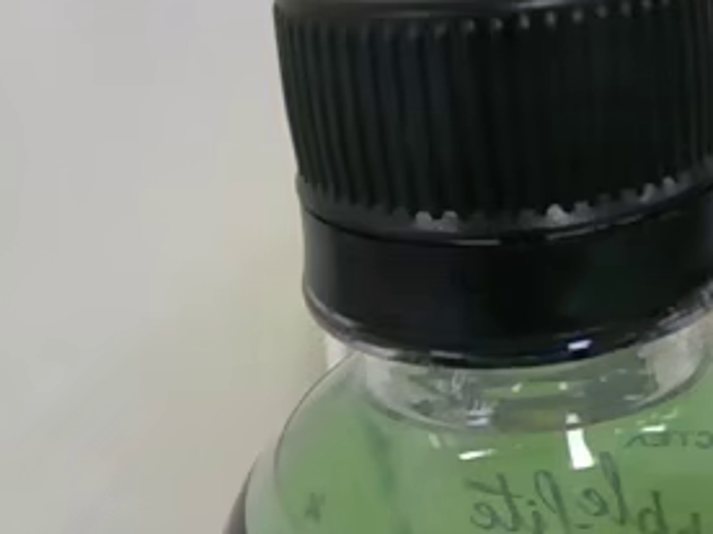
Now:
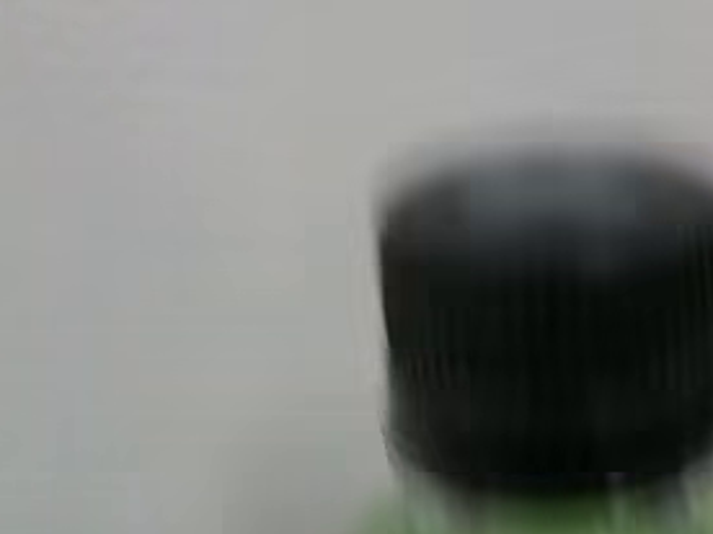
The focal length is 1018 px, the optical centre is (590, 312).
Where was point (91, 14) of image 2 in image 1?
out of view
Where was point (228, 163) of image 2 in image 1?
out of view
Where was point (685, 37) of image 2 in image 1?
out of view
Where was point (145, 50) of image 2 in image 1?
out of view
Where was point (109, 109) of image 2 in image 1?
out of view
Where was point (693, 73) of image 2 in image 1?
out of view
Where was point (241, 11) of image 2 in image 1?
out of view
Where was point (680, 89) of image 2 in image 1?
out of view
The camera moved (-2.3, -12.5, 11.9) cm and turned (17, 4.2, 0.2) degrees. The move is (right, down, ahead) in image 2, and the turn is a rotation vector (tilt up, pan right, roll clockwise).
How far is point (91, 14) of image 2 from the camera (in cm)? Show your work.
In image 1: out of view, so can't triangulate
Estimated depth: about 18.7 cm
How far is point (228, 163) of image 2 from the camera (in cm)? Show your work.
In image 1: out of view, so can't triangulate
Estimated depth: about 20.2 cm
